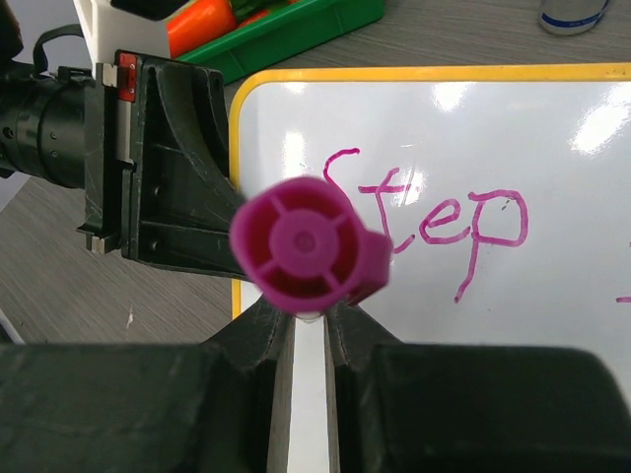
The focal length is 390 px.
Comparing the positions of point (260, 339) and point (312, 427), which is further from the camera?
point (312, 427)

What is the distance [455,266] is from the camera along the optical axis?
0.171 meters

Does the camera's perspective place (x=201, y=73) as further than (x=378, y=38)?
No

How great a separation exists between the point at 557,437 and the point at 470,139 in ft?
0.483

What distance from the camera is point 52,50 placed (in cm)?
54.1

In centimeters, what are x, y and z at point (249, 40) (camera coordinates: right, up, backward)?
(-7.2, 21.1, -41.4)

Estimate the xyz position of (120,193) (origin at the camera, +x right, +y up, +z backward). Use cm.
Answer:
(-9.9, 2.2, -19.4)

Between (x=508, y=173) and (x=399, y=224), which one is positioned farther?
(x=399, y=224)

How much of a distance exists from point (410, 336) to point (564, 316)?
0.213ft

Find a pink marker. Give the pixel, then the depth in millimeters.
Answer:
[301, 241], 67 millimeters

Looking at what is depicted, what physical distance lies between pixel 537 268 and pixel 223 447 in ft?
0.503

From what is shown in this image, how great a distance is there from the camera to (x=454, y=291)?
0.173 m

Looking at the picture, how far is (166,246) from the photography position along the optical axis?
205 mm

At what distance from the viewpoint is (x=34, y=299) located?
0.448 m

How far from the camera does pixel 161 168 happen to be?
0.194m

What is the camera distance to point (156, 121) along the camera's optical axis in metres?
0.182

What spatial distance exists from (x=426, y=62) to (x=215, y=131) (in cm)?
26.4

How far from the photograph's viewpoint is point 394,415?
3.4cm
